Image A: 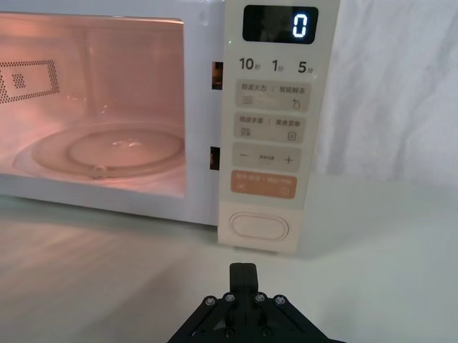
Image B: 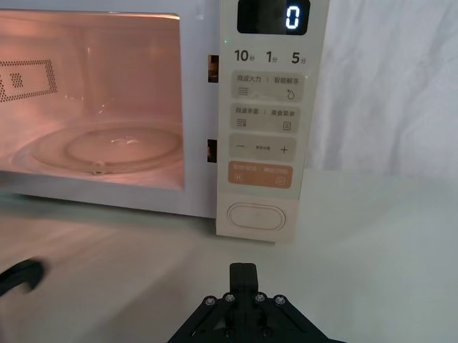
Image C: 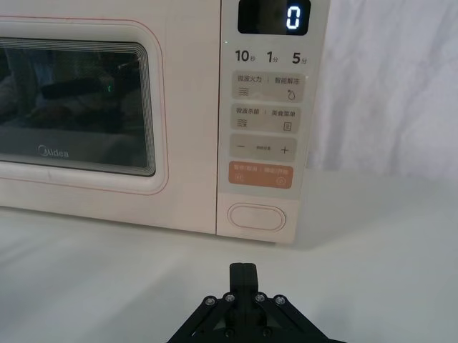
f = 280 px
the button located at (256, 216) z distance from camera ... 0.279 m.
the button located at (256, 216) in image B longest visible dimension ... 0.058 m.
